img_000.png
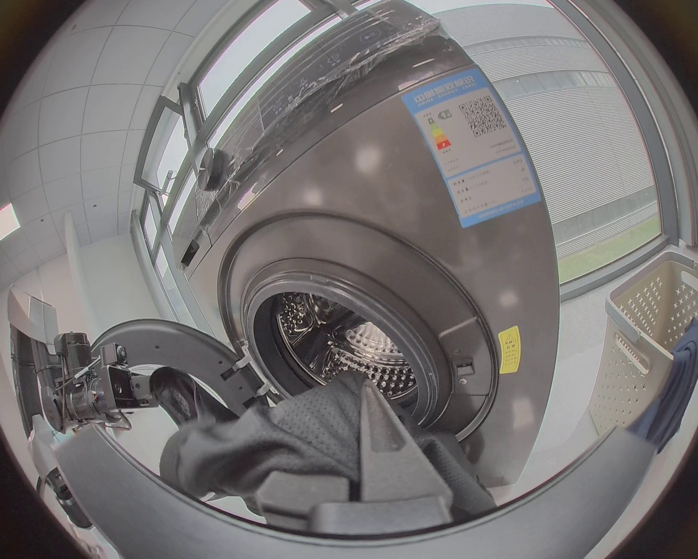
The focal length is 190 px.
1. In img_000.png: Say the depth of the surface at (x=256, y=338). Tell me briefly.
31.3 cm.
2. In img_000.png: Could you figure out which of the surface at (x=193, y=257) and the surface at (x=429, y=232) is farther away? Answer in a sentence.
The surface at (x=193, y=257) is the farther one.
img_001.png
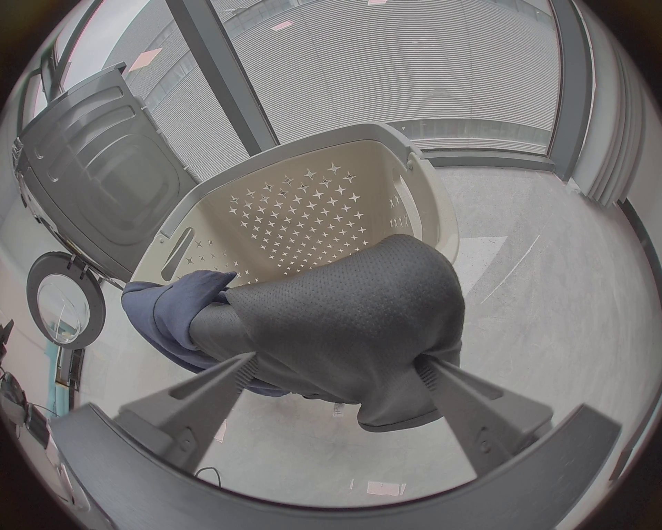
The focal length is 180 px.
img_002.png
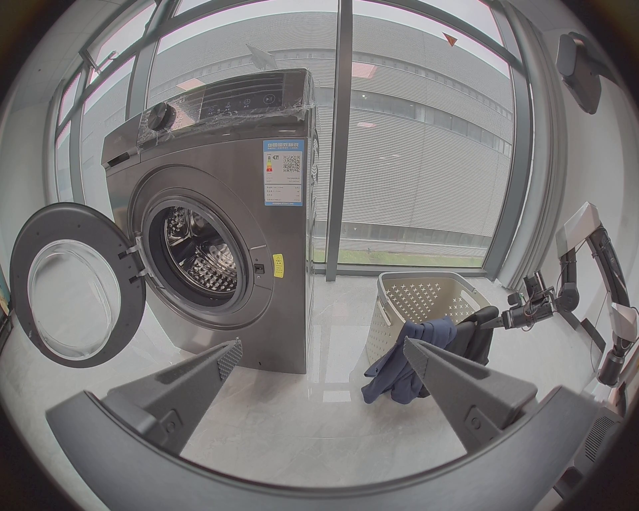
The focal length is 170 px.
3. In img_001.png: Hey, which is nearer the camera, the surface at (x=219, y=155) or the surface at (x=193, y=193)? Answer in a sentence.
The surface at (x=193, y=193) is closer.
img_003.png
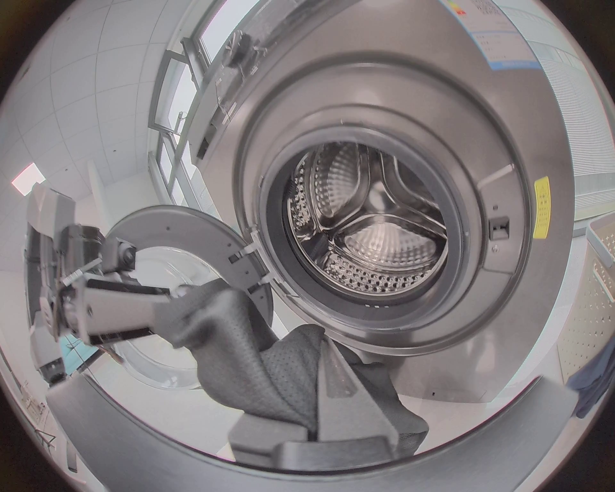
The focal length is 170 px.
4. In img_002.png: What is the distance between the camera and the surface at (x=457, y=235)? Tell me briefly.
Roughly 114.5 cm.
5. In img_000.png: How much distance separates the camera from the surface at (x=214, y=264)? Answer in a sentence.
I'd estimate 27.4 cm.
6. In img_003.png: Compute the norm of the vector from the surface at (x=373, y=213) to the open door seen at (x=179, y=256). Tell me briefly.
~49.5 cm
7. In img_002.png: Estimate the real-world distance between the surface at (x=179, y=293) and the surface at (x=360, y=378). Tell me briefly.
68.6 cm
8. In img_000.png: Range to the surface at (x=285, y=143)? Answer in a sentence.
I'd say 15.0 cm.
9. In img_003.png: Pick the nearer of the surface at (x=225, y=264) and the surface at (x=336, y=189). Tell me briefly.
The surface at (x=225, y=264), by the look of it.
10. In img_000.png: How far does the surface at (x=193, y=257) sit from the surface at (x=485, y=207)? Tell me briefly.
Looks like 44.4 cm.
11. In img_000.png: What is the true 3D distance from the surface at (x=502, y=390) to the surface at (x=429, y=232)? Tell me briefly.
Looks like 18.7 cm.
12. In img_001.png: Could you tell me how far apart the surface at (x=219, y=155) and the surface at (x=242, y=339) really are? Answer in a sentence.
I get 104.6 cm.
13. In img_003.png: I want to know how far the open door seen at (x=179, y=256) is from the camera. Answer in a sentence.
Its depth is about 27.7 cm.
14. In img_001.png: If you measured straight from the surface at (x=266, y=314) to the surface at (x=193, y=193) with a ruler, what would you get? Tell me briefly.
approx 35.0 cm
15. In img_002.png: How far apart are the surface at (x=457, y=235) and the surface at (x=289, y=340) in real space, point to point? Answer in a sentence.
I get 143.4 cm.
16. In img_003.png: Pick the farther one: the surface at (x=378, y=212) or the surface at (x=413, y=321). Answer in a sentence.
I think the surface at (x=378, y=212).
